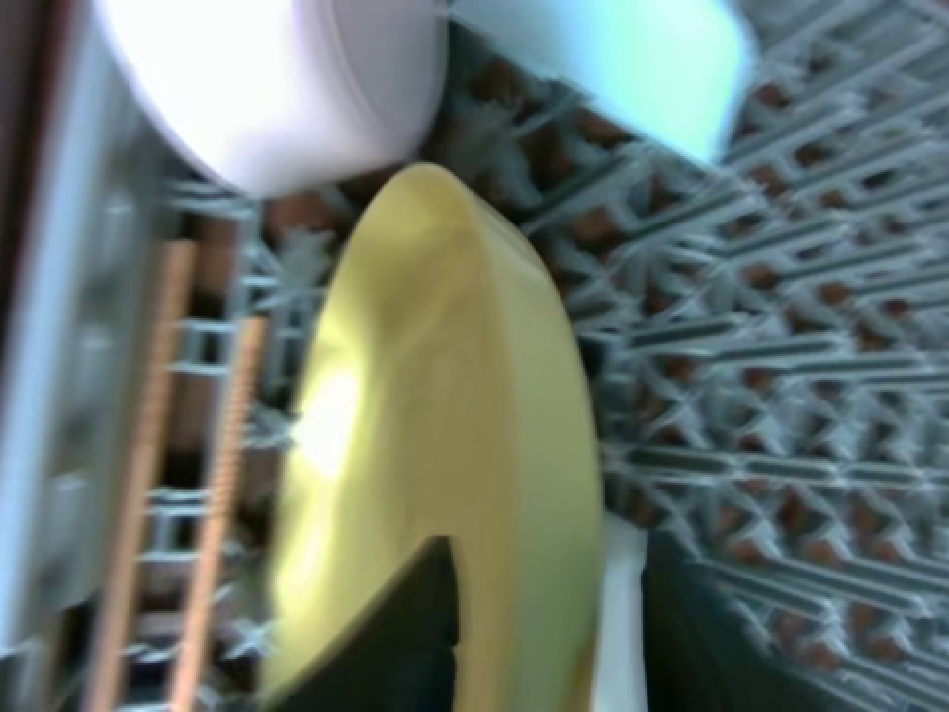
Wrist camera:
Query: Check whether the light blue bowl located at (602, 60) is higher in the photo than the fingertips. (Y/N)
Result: Y
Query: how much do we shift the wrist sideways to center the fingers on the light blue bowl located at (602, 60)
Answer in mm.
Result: right by 21 mm
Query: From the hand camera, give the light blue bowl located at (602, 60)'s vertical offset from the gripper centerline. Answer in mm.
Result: up by 71 mm
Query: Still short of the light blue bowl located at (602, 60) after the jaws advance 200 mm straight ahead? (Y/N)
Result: N
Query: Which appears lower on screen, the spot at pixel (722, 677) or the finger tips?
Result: the spot at pixel (722, 677)
